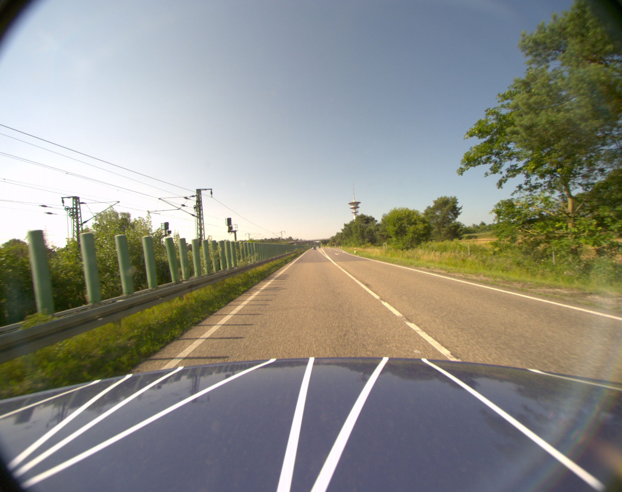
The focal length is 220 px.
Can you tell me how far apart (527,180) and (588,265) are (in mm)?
4229

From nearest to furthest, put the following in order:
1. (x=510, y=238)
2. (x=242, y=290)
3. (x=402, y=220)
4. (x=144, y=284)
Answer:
(x=144, y=284), (x=242, y=290), (x=510, y=238), (x=402, y=220)

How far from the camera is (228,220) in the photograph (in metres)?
35.2

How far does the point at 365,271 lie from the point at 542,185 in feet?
27.4

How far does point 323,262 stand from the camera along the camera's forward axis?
18839 millimetres

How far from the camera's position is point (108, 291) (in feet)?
23.0

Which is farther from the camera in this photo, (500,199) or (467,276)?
(500,199)

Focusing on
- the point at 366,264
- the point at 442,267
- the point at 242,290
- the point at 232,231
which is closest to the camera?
the point at 242,290

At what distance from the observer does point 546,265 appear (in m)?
8.73

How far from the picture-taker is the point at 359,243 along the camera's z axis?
183ft

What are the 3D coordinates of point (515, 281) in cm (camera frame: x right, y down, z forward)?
(742, 119, 797)

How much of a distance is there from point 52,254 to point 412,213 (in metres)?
24.6

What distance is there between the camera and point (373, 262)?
17.5 metres

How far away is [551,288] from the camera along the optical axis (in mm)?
6730

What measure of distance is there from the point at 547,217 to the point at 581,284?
5.02m

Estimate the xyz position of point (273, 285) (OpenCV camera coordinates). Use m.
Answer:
(-1.67, 1.61, 9.41)

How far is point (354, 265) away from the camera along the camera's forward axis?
15.7 metres

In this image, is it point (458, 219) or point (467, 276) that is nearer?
point (467, 276)

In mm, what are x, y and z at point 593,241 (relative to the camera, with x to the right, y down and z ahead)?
(9441, -249, 7322)

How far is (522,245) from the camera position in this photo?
11.5 m

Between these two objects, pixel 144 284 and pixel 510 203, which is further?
pixel 510 203

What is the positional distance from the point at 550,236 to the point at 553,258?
0.96 metres

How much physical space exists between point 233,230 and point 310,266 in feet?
73.0
